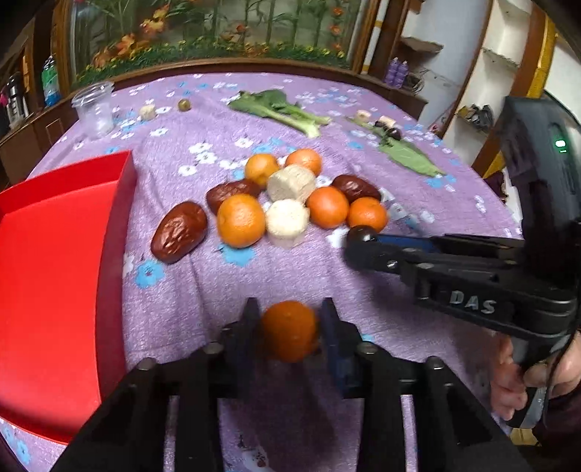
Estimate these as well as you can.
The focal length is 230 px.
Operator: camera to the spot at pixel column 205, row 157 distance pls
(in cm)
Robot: 22.7
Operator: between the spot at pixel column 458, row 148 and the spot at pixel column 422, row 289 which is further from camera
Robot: spot at pixel column 458, row 148
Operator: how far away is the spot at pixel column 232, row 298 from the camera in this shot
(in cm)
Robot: 13.4
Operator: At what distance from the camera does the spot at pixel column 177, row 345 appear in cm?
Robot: 10.7
